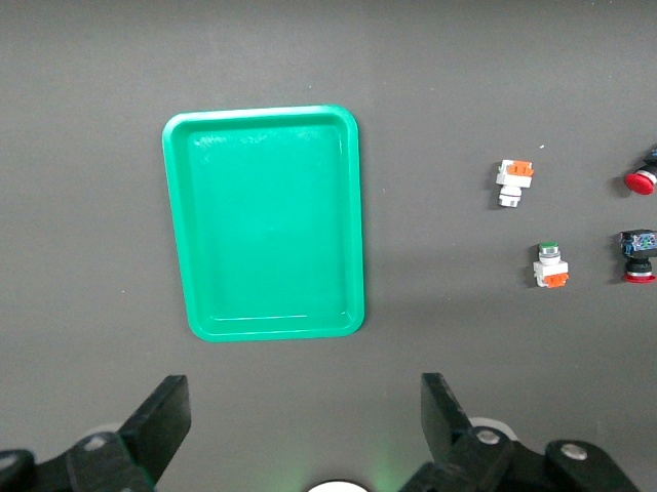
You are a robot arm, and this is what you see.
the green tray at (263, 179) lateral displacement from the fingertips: Left 8.8 centimeters.
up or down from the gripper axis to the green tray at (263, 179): Up.
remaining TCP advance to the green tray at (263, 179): 41.8 centimeters.
